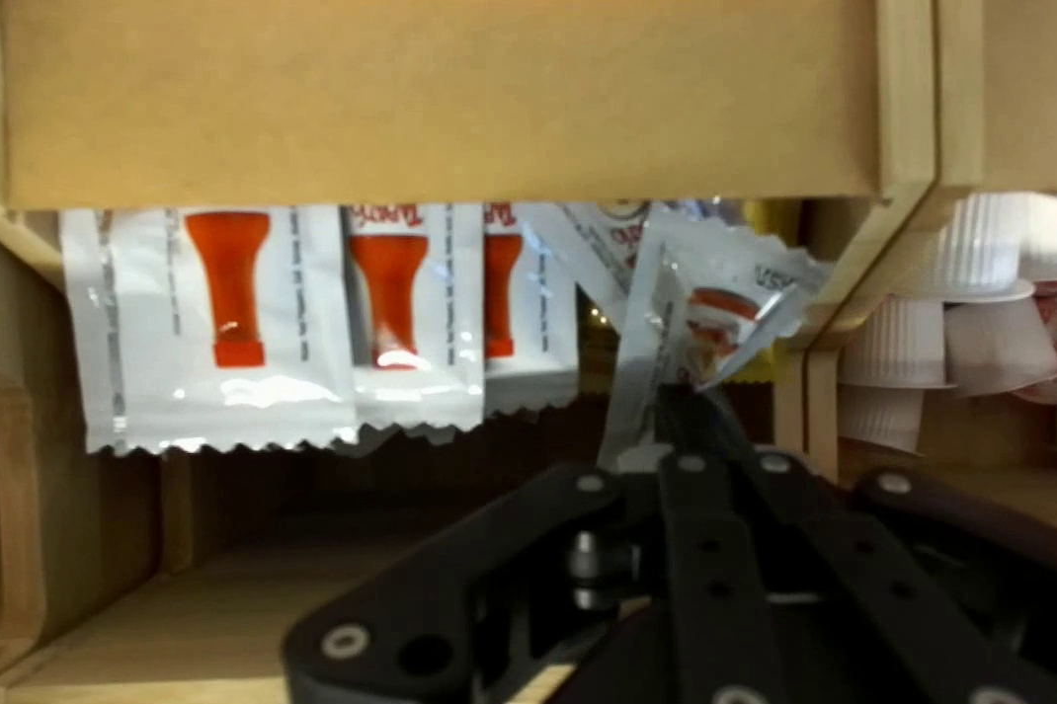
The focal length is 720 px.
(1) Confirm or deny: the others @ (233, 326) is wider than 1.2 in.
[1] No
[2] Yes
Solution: 2
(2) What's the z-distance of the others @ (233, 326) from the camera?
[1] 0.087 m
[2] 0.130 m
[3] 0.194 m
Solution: 2
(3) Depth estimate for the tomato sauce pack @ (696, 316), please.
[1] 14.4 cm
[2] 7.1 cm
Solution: 1
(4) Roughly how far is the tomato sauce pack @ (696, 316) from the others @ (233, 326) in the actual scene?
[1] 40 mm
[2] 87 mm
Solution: 2
